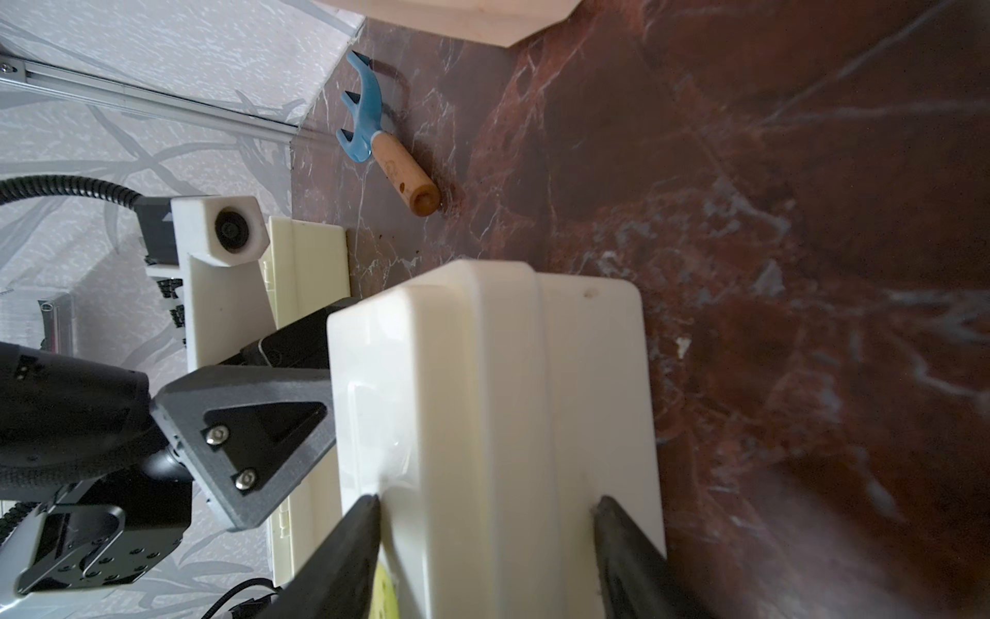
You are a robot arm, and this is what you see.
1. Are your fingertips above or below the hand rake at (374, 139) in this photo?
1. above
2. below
2
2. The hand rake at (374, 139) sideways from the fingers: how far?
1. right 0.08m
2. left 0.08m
2
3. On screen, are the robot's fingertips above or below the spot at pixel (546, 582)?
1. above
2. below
1
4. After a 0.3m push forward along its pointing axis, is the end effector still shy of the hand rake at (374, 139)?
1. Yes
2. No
2
